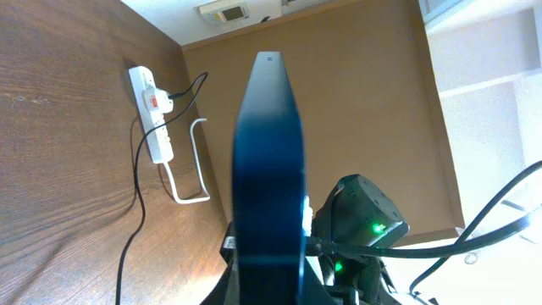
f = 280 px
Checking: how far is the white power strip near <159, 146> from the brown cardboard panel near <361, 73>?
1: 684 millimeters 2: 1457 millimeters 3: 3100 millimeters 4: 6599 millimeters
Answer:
1
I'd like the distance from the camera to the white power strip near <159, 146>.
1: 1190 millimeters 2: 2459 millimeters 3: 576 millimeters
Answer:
3
